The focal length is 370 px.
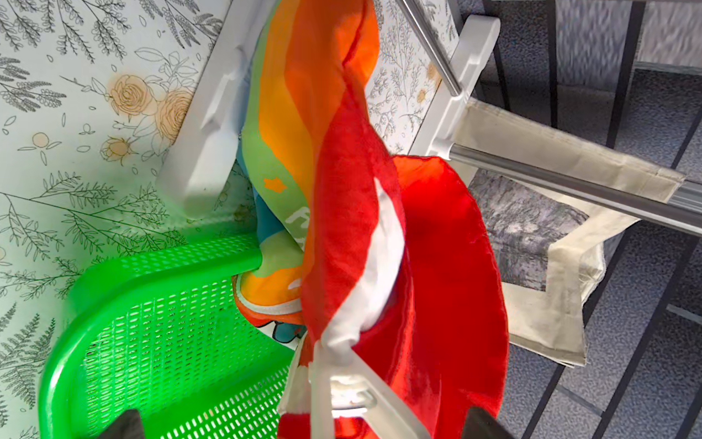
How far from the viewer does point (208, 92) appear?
0.277 meters

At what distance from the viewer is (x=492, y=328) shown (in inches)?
9.62

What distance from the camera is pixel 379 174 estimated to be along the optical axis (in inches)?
5.27

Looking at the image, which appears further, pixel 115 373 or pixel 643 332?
pixel 643 332

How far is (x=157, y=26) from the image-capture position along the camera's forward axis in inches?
9.82

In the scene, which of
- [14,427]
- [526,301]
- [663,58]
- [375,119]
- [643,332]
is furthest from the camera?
[643,332]

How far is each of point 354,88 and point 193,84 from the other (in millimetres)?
210

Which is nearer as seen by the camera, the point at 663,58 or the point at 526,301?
the point at 663,58

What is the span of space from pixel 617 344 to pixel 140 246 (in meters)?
0.794

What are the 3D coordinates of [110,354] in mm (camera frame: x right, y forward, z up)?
(-217, 310, -113)

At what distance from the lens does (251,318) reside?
0.317 meters

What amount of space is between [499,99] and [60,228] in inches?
30.10

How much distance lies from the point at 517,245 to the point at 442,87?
271 millimetres

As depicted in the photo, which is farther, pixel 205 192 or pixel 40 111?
pixel 205 192

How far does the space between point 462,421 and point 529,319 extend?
1.549 feet

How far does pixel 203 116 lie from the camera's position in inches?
10.76

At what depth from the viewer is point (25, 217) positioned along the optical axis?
224 millimetres

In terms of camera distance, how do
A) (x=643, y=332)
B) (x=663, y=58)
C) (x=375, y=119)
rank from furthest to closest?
(x=643, y=332) → (x=663, y=58) → (x=375, y=119)

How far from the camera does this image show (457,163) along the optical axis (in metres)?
0.658

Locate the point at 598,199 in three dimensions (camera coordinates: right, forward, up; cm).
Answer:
(28.3, 48.1, 2.3)

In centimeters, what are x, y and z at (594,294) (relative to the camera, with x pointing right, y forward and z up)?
(44.3, 76.9, -13.0)

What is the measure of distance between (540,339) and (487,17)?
18.46 inches

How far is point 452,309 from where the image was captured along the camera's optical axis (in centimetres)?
25.1
